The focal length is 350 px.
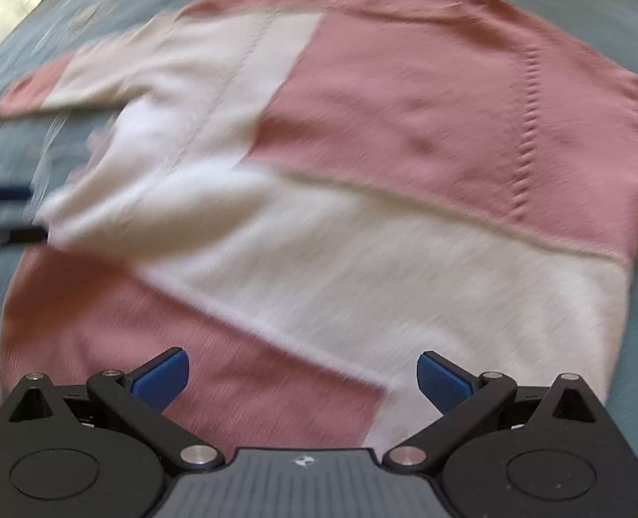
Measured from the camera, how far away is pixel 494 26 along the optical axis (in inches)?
9.48

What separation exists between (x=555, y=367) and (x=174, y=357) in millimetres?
181

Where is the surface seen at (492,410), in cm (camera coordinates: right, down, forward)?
(3.9, 3.4, 6.7)

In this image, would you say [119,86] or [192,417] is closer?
[192,417]

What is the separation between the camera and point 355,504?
1.71 inches

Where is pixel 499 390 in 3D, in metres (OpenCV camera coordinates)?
(0.045, 0.032, 0.076)

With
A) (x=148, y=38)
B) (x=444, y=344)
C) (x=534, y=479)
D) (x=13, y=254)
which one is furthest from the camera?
(x=148, y=38)

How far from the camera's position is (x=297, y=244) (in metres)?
0.199

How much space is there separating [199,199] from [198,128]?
0.066m

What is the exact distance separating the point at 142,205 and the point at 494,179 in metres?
0.230

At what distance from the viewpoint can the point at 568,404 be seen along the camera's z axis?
0.229 ft

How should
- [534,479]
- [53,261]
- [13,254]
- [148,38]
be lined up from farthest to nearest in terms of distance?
[148,38]
[13,254]
[53,261]
[534,479]

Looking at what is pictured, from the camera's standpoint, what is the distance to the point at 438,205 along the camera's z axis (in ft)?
0.636

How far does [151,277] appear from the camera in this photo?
0.675 ft

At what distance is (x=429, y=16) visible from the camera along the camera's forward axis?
25.6 centimetres

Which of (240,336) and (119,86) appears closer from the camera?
(240,336)

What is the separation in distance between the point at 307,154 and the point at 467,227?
10.8cm

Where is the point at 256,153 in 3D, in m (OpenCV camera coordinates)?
(-0.041, -0.070, 0.226)

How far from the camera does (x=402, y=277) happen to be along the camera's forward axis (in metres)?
0.184

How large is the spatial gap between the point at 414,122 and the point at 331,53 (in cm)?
10.0

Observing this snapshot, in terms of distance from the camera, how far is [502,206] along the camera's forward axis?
0.188m

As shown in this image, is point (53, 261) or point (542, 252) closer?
point (542, 252)

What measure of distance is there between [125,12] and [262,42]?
314 millimetres
